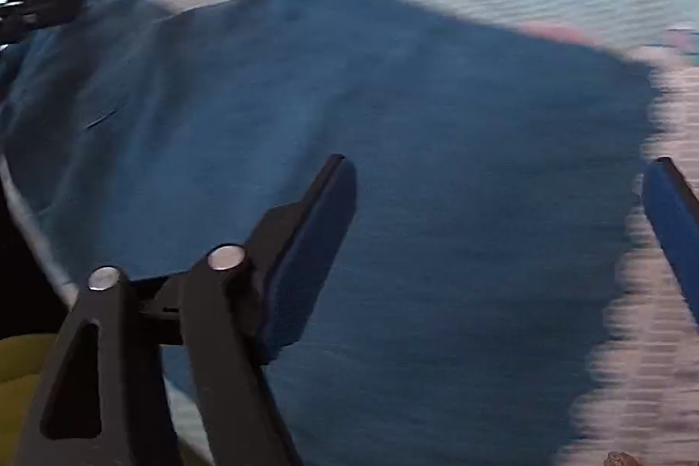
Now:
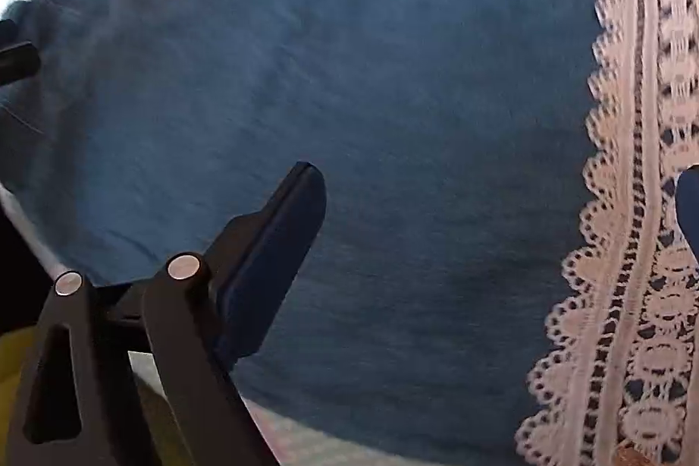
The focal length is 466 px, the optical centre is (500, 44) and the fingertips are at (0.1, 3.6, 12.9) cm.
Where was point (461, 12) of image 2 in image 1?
[517, 96]
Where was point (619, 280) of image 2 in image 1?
[647, 374]
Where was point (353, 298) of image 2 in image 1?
[390, 378]
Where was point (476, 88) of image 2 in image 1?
[528, 177]
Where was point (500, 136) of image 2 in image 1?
[547, 229]
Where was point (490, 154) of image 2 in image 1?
[537, 247]
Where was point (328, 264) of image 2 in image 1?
[366, 341]
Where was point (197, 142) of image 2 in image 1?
[234, 193]
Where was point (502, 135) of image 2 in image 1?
[549, 228]
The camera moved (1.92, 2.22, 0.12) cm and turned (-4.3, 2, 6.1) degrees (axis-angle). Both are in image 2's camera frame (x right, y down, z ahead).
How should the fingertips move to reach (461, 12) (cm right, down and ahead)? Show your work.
Same point in image 1: (517, 96)
Lens distortion: small
Corrected for the turn = (517, 96) rotated by (4.3, -2, -6.1) degrees = (504, 60)
Parallax in y = 60 - 12 = 48 px
Pixels from centre = 60 - 44 = 16 px
Depth = (focal length * move down - pixels from centre * move ahead) / parallax = (466 * 2.22 - 16 * 0.12) / 48 = (1034.52 - 1.92) / 48 = 1032.6 / 48 = 21.5 cm
Right of the camera = (x - centre x) * depth / focal length = (461 - 500) * 21.5 / 466 = -1.8 cm
Down from the camera = (y - centre y) * depth / focal length = (12 - 44) * 21.5 / 466 = -1.5 cm
From the fingertips = (right, down, depth) - fingertips = (-1.8, -1.5, 21.5) - (0.1, 3.6, 12.9) = (-1.9, -5.1, 8.6) cm
Is that point where the fingertips would close? no
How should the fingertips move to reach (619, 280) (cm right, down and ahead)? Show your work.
Same point in image 1: (647, 374)
Lens distortion: too large to triangulate
Estimated depth ≈ 13.4 cm
Right of the camera ≈ 3.9 cm
Down from the camera ≈ 7.7 cm
From the fingertips = (right, down, depth) - fingertips = (3.9, 7.7, 13.4) - (0.1, 3.6, 12.9) = (3.8, 4.1, 0.5) cm
Is that point where the fingertips would close? no
